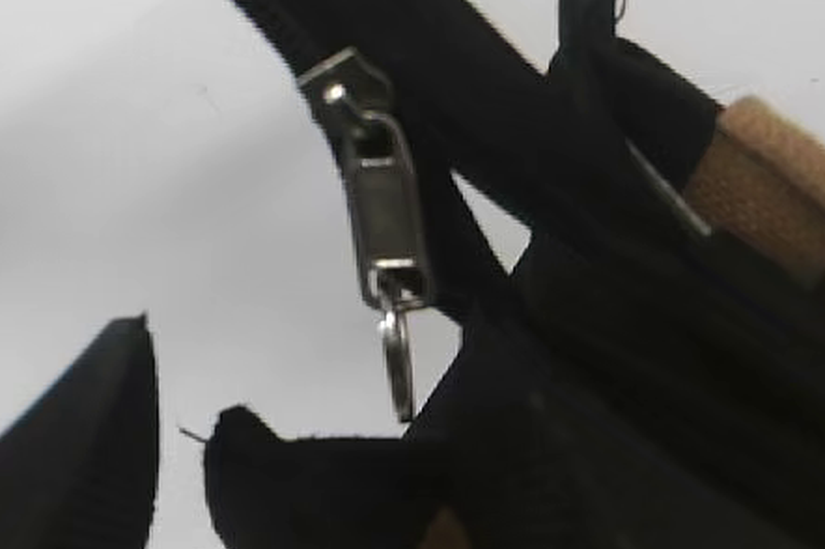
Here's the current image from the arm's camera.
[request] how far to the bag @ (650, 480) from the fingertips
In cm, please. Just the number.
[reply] 5.1
